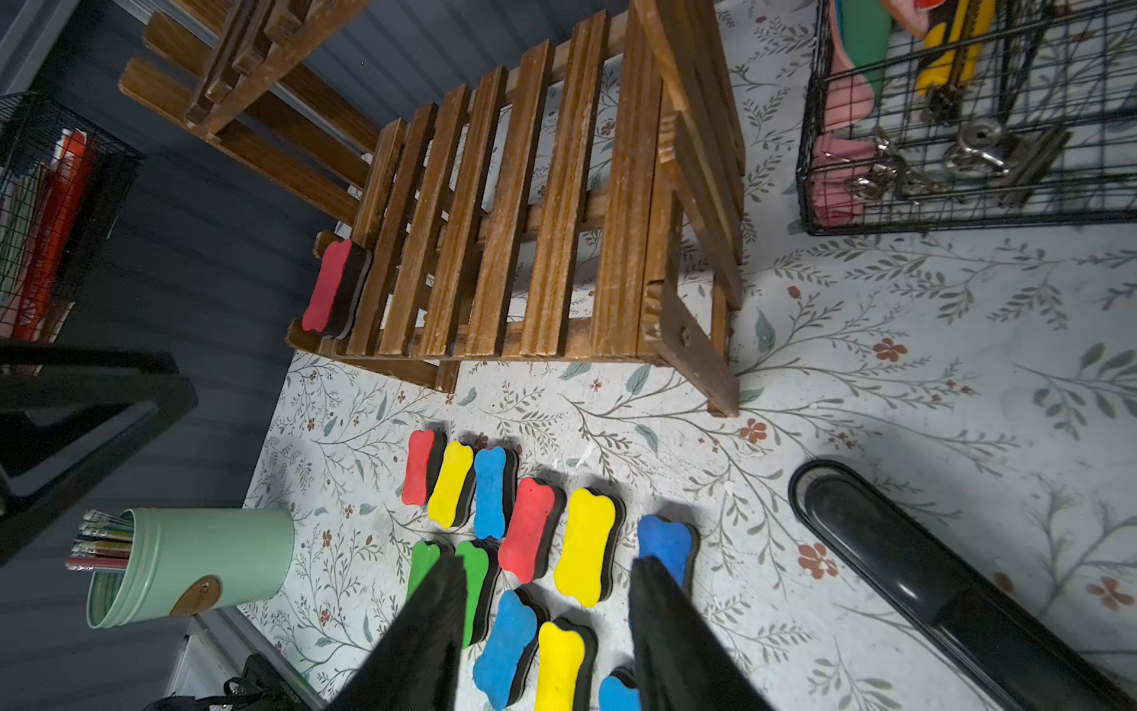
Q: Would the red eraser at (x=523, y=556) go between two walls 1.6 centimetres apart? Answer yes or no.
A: No.
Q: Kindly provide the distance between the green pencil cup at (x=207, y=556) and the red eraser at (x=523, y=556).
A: Approx. 387 millimetres.
